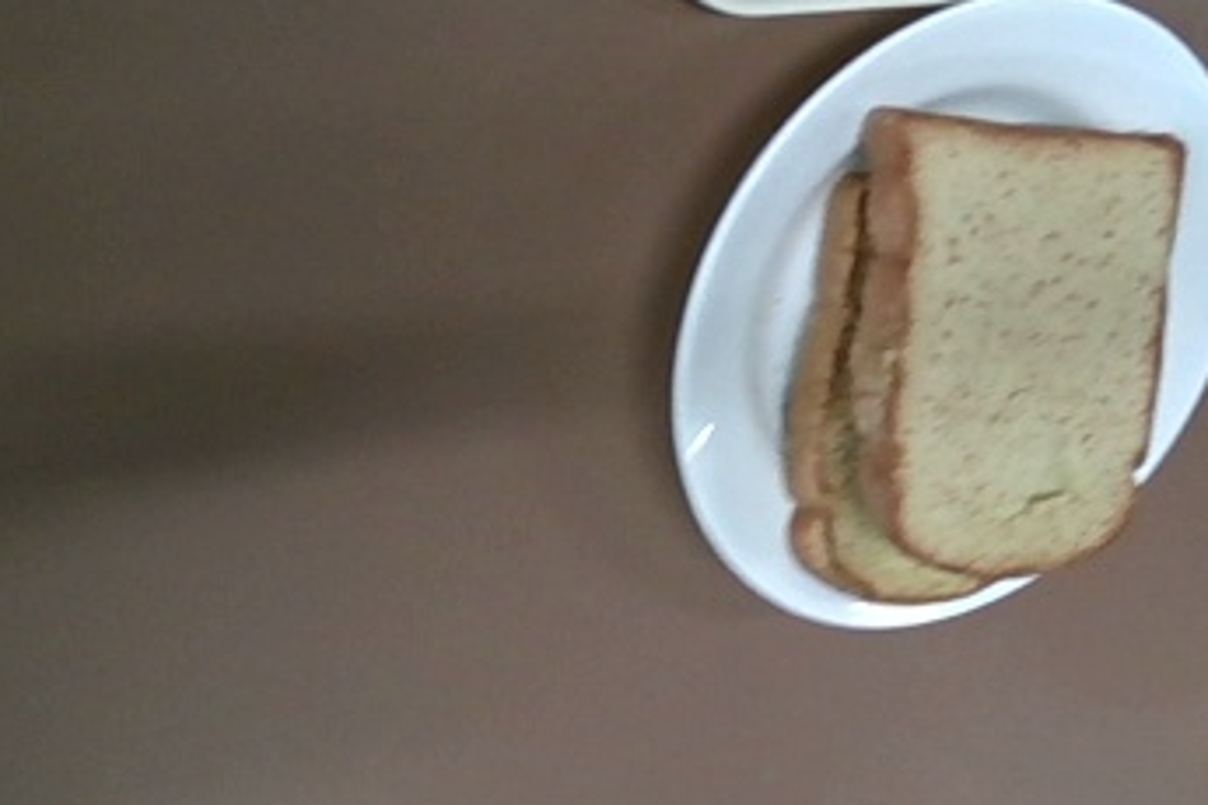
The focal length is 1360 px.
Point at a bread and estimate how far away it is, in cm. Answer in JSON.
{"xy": [1017, 341], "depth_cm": 41.6}
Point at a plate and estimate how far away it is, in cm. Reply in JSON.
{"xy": [740, 362], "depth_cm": 42.7}
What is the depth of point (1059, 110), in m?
0.439
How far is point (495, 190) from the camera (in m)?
0.379
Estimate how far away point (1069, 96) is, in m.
0.435
